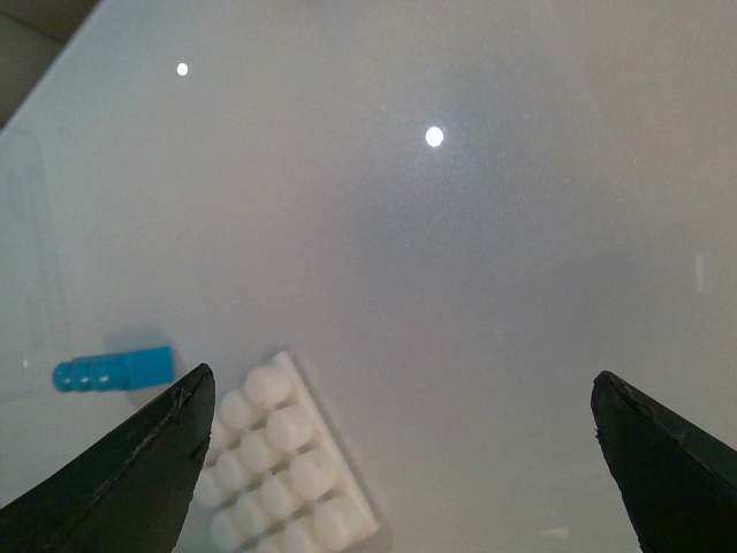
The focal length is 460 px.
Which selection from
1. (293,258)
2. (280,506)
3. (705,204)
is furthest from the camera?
(293,258)

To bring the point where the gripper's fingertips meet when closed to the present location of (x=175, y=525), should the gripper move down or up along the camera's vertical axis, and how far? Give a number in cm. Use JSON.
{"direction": "down", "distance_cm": 2.3}

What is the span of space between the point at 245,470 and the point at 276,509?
0.123 feet

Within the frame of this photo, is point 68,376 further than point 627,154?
Yes

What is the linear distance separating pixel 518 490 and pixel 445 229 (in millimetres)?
149

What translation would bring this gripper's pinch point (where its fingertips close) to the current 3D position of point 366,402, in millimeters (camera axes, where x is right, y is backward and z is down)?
(-9, -194, 55)

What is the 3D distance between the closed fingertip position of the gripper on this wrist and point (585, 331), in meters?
0.162

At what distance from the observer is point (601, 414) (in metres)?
0.099

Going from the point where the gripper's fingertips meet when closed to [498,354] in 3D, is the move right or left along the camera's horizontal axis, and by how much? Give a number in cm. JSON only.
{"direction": "right", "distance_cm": 6.3}

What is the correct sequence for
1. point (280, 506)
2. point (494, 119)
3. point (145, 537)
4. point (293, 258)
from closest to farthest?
point (145, 537) < point (494, 119) < point (280, 506) < point (293, 258)

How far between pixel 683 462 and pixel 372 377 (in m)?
0.226

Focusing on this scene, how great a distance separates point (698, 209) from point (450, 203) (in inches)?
4.72

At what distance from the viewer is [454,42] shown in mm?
269

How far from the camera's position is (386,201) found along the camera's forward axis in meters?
0.291

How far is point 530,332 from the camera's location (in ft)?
0.794

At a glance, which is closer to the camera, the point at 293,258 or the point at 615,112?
the point at 615,112

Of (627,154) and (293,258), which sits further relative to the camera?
(293,258)

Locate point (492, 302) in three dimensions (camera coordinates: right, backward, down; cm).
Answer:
(6.9, -25.4, 1.1)

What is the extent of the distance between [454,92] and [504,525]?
24.6cm

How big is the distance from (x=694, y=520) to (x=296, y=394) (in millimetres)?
261

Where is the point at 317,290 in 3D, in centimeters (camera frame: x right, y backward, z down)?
(-3.5, -31.9, 0.6)

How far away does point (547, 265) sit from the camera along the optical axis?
0.783 feet

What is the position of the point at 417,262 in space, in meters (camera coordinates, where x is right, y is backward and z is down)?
(0.030, -0.279, -0.012)

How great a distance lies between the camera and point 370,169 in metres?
0.298

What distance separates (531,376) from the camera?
241mm

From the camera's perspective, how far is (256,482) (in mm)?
313

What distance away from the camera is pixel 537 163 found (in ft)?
0.795
